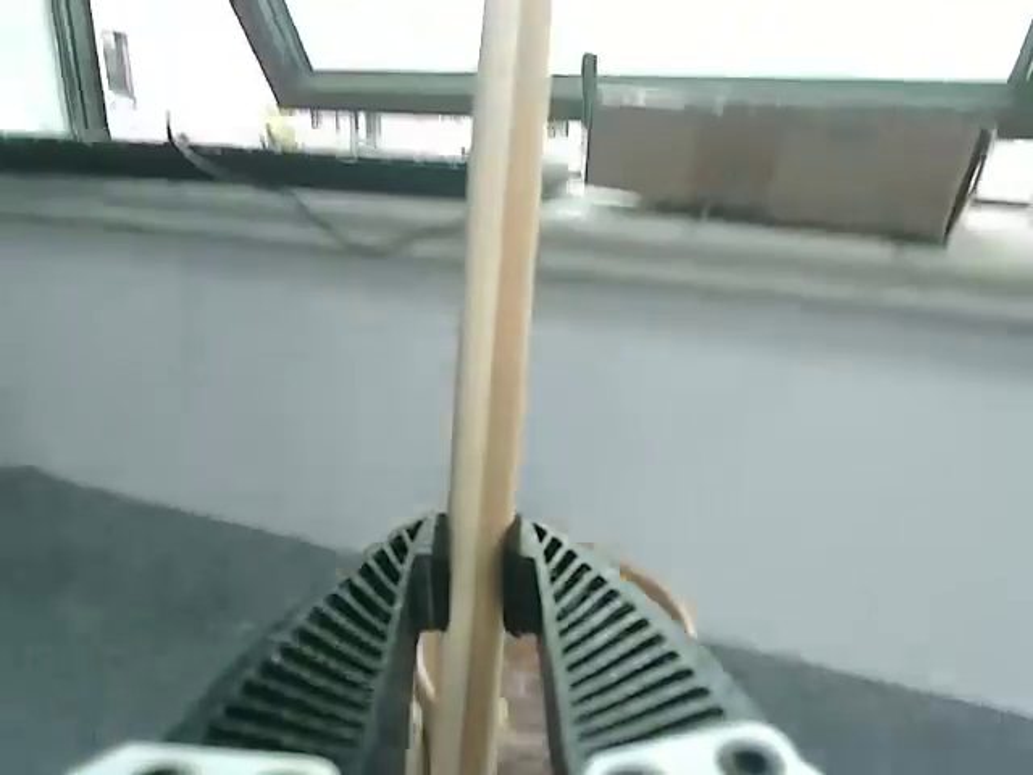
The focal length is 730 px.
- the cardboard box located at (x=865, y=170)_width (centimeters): 5.4
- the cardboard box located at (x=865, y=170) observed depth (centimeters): 33.2
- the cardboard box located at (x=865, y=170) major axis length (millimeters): 180
